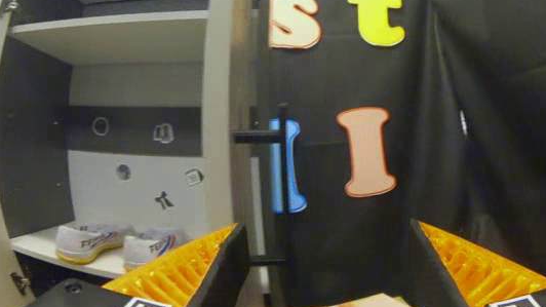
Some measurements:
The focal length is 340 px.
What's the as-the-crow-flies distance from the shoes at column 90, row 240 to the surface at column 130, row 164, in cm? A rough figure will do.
around 27 cm

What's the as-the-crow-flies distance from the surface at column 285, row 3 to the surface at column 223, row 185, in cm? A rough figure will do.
around 94 cm

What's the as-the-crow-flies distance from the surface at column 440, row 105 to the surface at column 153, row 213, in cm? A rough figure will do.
around 87 cm

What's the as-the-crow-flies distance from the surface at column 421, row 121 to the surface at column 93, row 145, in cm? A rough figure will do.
around 91 cm

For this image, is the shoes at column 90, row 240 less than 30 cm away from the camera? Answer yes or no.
no

